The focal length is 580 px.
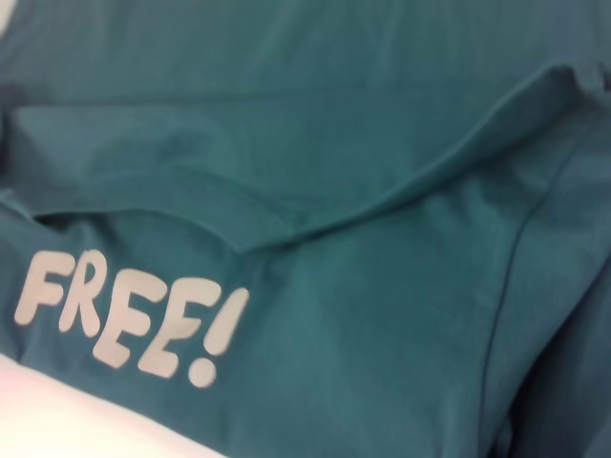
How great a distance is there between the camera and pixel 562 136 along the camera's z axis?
250mm

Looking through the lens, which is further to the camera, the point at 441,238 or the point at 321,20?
the point at 321,20

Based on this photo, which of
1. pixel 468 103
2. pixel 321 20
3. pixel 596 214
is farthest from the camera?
pixel 321 20

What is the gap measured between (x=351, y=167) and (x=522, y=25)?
0.336 feet

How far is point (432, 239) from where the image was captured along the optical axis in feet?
0.837

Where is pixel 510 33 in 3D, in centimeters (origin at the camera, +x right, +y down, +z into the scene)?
(9.3, -9.3, 27.3)

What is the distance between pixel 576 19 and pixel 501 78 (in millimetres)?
40

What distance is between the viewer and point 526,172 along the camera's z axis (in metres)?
0.253

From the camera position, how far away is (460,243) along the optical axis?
249 millimetres

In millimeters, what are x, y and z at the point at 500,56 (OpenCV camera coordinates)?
(88, -82, 272)

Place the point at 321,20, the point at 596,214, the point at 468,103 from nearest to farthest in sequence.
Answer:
the point at 596,214 < the point at 468,103 < the point at 321,20

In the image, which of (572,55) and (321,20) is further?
(321,20)

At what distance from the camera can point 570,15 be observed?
0.262 meters

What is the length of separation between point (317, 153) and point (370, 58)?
0.197 ft

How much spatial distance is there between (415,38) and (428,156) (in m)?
0.070

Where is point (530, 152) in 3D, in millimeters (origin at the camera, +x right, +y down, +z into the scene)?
(96, -35, 255)

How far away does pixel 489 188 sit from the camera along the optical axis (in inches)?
9.94

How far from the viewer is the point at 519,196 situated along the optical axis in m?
0.245

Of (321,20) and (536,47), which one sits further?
(321,20)

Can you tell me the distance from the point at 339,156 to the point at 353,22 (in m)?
0.083

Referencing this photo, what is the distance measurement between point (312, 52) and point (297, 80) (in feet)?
0.059

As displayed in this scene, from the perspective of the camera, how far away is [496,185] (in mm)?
253

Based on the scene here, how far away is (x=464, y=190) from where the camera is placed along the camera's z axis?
0.258 meters
